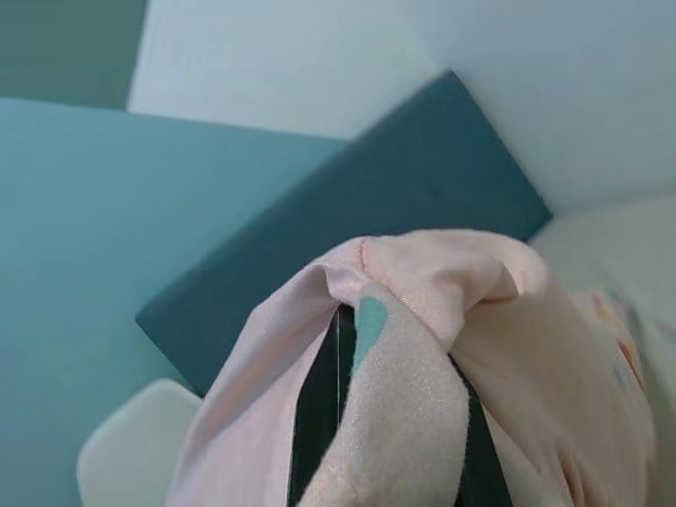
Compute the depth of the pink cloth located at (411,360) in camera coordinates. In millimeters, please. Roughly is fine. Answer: 64
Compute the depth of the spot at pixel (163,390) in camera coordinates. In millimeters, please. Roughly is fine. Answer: 802
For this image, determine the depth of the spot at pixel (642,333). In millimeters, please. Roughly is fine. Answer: 540
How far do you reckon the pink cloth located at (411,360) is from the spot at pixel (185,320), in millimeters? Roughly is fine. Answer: 803
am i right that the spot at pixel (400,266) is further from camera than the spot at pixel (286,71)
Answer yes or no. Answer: no
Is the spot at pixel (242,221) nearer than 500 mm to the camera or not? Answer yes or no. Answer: no
